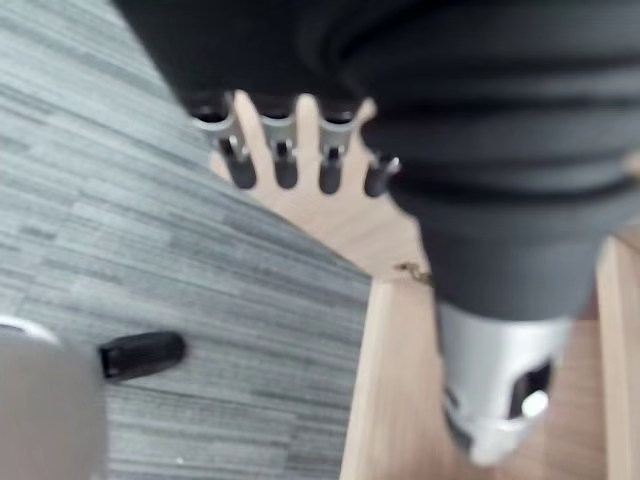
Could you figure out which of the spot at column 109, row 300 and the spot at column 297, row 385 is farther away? The spot at column 297, row 385
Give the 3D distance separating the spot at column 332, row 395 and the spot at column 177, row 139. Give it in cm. About 60.6cm
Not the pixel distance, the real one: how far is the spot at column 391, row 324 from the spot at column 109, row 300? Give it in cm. About 52.2cm
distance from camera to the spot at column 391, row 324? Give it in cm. About 64.3cm
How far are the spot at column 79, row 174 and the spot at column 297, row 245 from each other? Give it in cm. About 40.6cm
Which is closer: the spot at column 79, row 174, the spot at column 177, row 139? The spot at column 79, row 174
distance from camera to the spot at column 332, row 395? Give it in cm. About 62.3cm
